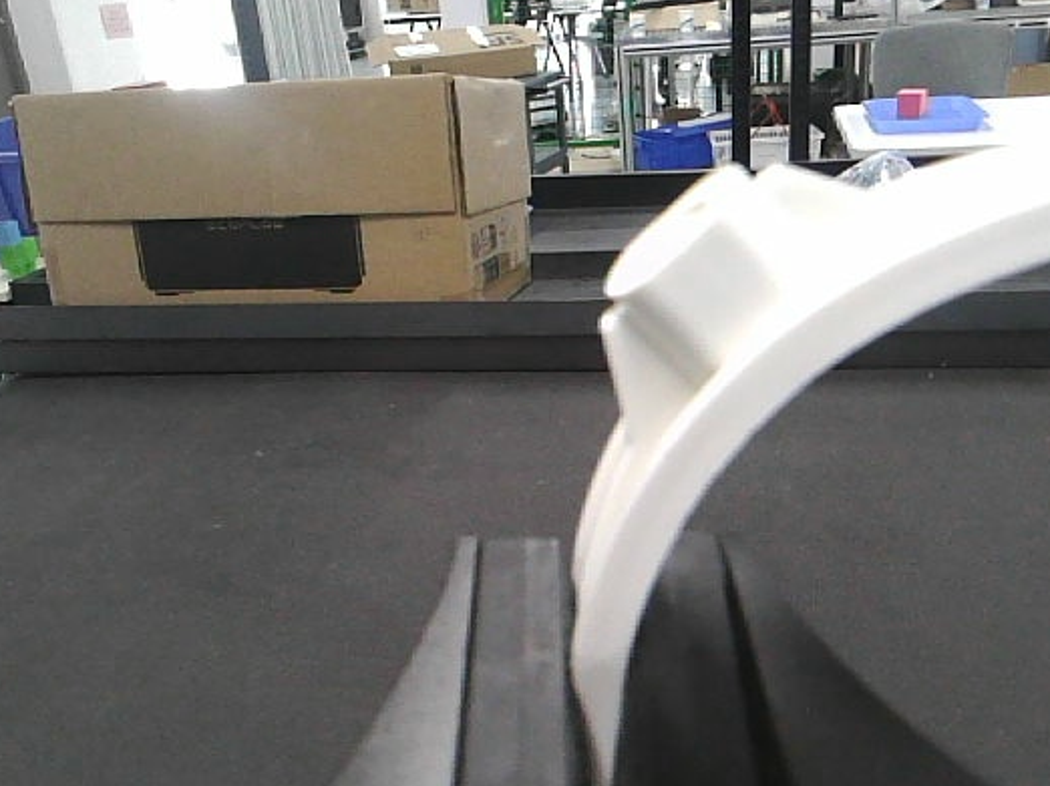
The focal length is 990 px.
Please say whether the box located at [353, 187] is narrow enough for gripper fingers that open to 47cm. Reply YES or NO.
YES
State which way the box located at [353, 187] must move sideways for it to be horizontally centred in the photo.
right
